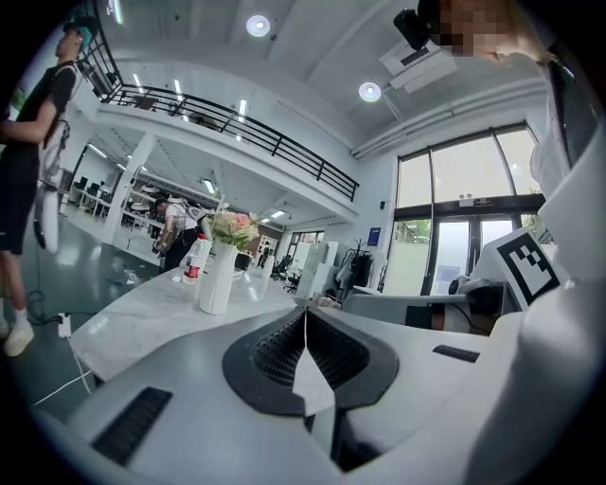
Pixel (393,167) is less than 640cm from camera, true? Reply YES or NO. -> YES
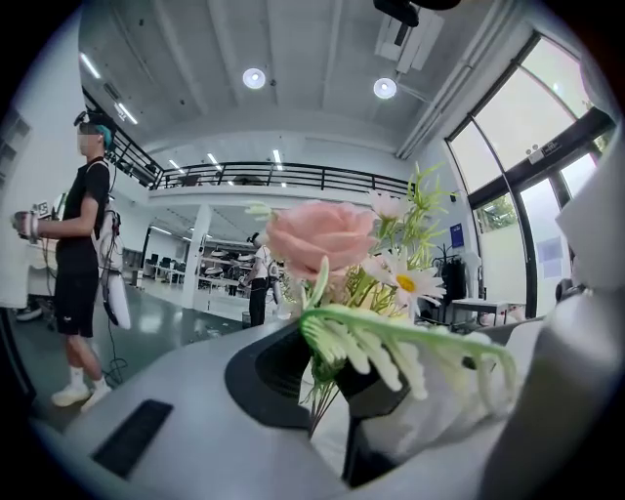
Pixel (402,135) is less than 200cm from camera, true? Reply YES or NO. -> NO
